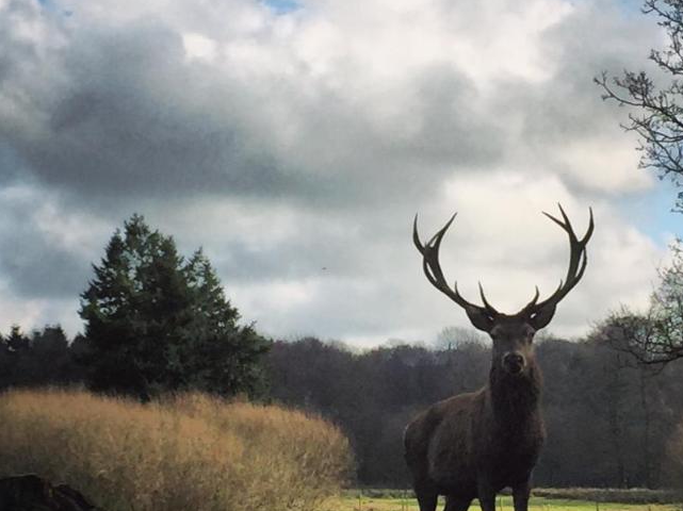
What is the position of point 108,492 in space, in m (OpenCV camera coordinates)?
(-6.41, 6.55, 30.44)

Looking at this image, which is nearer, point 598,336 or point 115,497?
point 598,336

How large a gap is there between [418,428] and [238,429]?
2484 cm

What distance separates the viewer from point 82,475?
30.1 m

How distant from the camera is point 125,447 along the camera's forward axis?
102ft

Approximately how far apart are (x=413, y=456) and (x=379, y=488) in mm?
48834

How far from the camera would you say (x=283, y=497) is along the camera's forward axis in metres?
35.7

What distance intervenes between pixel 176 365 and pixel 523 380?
3475 cm

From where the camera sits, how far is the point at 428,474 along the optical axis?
11641 millimetres

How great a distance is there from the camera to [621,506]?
5218 cm

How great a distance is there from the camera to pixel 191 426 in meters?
33.1

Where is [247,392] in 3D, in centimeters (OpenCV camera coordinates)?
(-382, 562, 4482)

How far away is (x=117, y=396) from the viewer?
4093 centimetres

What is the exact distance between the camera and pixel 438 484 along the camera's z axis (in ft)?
37.2

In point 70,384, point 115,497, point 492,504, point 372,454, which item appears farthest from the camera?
point 372,454

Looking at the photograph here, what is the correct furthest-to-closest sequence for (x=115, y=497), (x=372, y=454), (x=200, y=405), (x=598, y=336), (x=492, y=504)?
(x=372, y=454) > (x=200, y=405) > (x=115, y=497) > (x=598, y=336) > (x=492, y=504)

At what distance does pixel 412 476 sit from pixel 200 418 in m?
23.5

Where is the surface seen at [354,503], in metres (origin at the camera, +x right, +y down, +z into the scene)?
(0.62, 11.56, 50.64)

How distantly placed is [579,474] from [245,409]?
29.4m

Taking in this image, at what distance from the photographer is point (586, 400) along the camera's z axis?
188ft

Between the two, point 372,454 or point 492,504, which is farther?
point 372,454

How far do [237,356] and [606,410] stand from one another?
23.4 m
